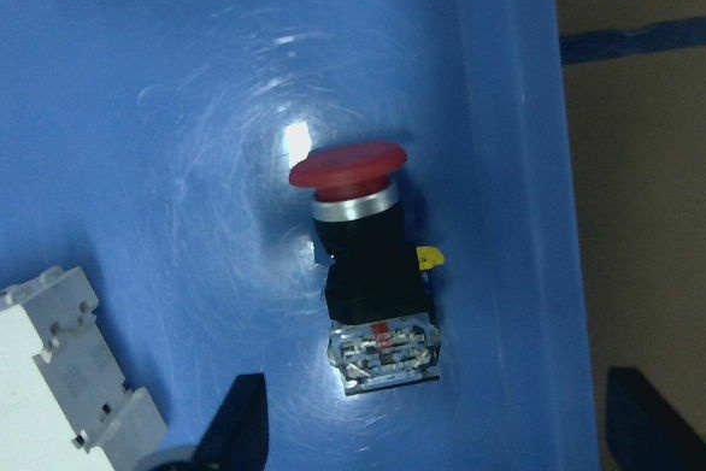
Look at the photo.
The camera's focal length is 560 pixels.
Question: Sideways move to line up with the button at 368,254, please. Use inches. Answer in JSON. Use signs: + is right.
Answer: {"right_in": -0.8}

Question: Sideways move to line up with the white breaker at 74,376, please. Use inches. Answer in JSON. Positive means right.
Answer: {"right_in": -4.7}

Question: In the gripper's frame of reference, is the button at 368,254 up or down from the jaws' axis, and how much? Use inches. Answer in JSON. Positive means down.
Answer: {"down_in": -1.3}

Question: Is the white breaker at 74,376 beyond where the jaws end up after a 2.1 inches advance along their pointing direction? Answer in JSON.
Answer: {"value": false}

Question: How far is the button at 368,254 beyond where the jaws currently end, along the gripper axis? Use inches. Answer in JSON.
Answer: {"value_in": 1.0}

